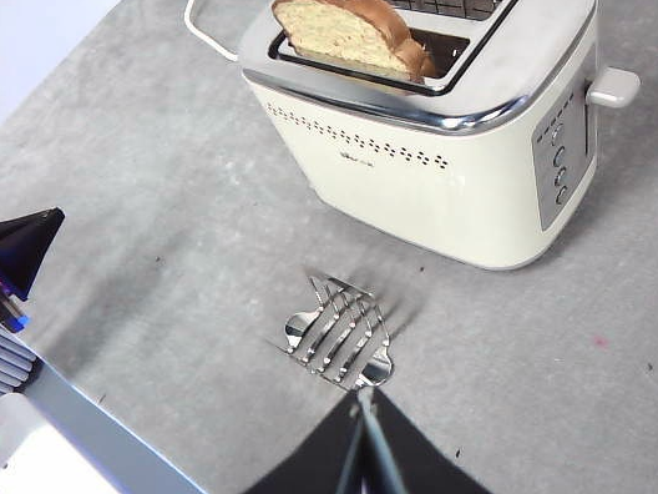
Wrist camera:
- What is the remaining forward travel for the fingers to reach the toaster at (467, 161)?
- 24.7 centimeters
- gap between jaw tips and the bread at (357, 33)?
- 29.2 centimeters
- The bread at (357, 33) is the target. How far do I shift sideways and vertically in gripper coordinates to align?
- Left 0.5 centimeters and up 9.6 centimeters
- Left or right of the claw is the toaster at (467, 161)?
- Right
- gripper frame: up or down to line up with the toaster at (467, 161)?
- Up
